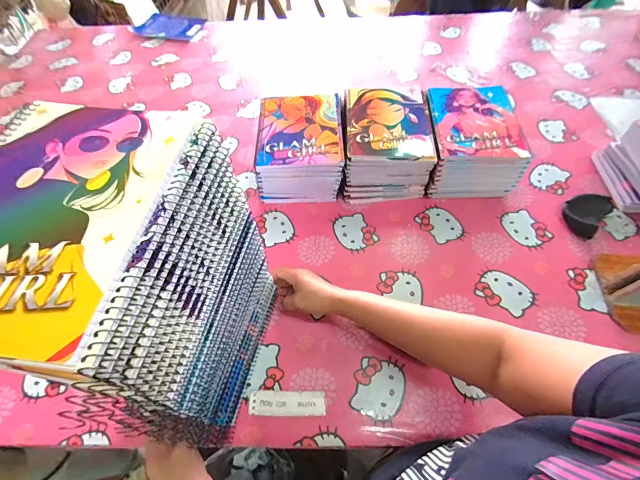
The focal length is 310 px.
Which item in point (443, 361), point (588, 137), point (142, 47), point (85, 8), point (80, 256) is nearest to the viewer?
point (80, 256)

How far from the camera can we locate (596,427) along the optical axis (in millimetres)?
196

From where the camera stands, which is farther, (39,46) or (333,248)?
(39,46)

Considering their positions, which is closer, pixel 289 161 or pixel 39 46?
pixel 289 161

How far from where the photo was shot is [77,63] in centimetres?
96.9

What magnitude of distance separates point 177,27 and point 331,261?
103.0cm

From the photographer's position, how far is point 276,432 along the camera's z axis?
0.427m

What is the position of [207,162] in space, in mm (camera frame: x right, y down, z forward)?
(-92, -64, 255)

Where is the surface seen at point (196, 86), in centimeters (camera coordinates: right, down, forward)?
(-34.3, -42.6, 86.6)

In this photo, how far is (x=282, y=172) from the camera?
555mm

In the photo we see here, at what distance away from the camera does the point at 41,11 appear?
1.098 meters

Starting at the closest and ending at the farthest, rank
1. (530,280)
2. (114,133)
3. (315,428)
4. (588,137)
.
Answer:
(114,133) < (315,428) < (530,280) < (588,137)

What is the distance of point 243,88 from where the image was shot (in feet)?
2.788

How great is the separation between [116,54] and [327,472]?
151.4 centimetres

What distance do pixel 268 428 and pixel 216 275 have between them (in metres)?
0.268

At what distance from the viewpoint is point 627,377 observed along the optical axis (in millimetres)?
214

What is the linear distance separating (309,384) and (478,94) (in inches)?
24.27

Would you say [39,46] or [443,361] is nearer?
[443,361]

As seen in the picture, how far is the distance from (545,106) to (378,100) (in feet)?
1.561

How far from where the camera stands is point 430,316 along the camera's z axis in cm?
37.1

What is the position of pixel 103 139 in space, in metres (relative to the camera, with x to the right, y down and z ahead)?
(-0.169, -0.079, 0.243)

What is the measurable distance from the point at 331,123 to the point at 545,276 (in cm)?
46.2

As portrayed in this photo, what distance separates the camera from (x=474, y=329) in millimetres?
346
